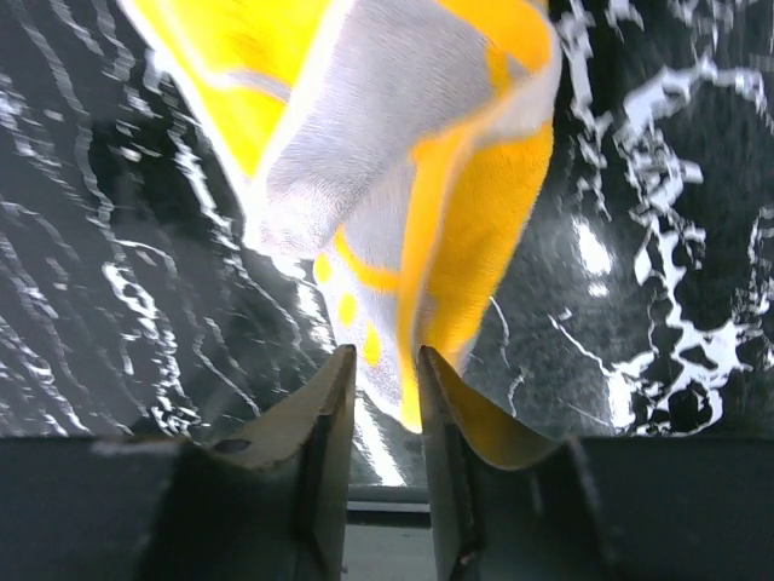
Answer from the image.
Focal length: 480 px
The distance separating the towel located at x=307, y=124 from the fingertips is 107 millimeters.
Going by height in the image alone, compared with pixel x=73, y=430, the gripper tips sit higher.
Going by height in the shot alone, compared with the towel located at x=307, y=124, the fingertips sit lower.
